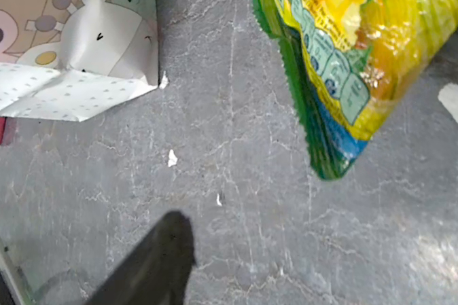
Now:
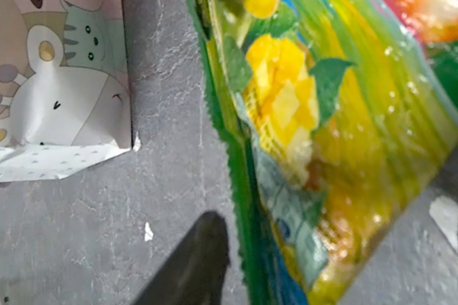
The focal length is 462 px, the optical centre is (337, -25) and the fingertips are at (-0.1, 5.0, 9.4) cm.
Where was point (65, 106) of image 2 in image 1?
[106, 38]
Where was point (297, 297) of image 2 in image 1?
[341, 134]
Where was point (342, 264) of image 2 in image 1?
[380, 100]
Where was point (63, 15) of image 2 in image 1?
out of view
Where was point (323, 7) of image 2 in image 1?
out of view
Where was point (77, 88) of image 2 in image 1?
[117, 23]
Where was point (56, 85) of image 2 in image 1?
[100, 18]
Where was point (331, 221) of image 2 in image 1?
[373, 69]
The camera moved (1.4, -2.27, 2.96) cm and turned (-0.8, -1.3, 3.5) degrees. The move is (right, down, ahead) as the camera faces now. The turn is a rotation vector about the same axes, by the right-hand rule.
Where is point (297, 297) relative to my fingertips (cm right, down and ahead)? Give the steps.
Match in image 1: (341, 134)
Lens distortion: small
Without the rotation = (341, 134) rotated by (0.8, 1.3, -3.5) degrees = (361, 126)
Disparity in y = 126 - 297 = -171 px
Pixels from centre = 126 - (-25) = 151 px
Depth = (focal length × move down - pixels from centre × move ahead) / disparity = (462 × (-2.27) - 151 × 2.96) / (-171) = (-1048.74 - 446.96) / (-171) = -1495.7 / (-171) = 8.7 cm
Right of the camera ≈ -0.8 cm
Down from the camera ≈ 5.7 cm
From the fingertips = (right, down, depth) - fingertips = (-0.8, 5.7, 8.7) - (-0.1, 5.0, 9.4) = (-0.7, 0.7, -0.7) cm
Is that point where the fingertips would close? yes
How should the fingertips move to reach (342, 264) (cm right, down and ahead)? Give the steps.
Match in image 1: (380, 100)
Lens distortion: small
Without the rotation = (380, 100) rotated by (0.8, 1.3, -3.5) degrees = (398, 90)
Disparity in y = 90 - 264 = -174 px
Pixels from centre = 90 - (-25) = 115 px
Depth = (focal length × move down - pixels from centre × move ahead) / disparity = (462 × (-2.27) - 115 × 2.96) / (-174) = (-1048.74 - 340.4) / (-174) = -1389.14 / (-174) = 8.0 cm
Right of the camera ≈ 0.1 cm
Down from the camera ≈ 4.7 cm
From the fingertips = (right, down, depth) - fingertips = (0.1, 4.7, 8.0) - (-0.1, 5.0, 9.4) = (0.2, -0.3, -1.4) cm
Is that point where the fingertips would close? yes
